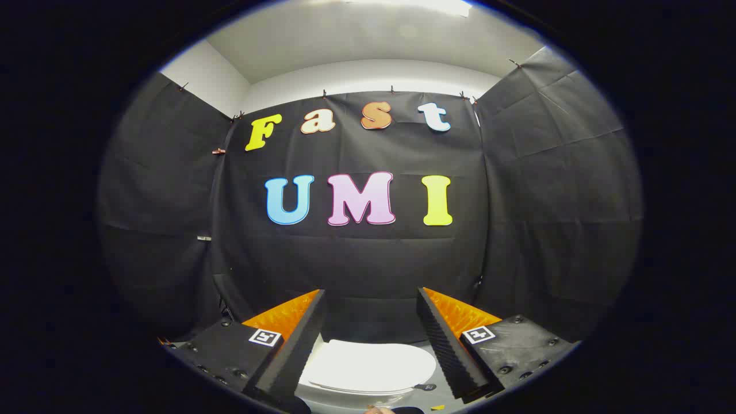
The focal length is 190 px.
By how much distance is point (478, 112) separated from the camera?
101.6 cm

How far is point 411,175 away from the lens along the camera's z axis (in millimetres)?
990

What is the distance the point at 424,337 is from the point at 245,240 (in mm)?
1241

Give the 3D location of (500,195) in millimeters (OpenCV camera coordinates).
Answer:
(719, -128, 891)

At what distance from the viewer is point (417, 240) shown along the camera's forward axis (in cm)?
92.5

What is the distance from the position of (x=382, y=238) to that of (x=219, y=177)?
1279mm

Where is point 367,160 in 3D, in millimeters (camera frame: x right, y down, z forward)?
(-36, -350, 1011)

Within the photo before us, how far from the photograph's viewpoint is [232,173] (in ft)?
3.411

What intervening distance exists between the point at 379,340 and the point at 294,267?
2.196 feet

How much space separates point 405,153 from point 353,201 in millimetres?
432

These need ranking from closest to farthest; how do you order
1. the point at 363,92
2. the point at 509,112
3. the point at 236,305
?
the point at 509,112, the point at 236,305, the point at 363,92

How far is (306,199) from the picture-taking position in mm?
984

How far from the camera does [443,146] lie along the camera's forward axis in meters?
1.012

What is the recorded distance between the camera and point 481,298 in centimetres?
86.4

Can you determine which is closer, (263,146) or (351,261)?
(351,261)

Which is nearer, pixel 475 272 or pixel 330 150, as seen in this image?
pixel 475 272

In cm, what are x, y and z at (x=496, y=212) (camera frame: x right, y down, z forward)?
(68.8, -1.6, 89.8)

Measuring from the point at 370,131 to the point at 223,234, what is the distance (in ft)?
4.004

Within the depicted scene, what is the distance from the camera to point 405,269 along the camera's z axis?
0.893 meters

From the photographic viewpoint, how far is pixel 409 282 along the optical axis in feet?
2.884

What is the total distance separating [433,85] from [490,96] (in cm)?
48.4

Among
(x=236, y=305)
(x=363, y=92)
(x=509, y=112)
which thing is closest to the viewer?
(x=509, y=112)

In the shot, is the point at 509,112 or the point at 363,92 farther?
the point at 363,92
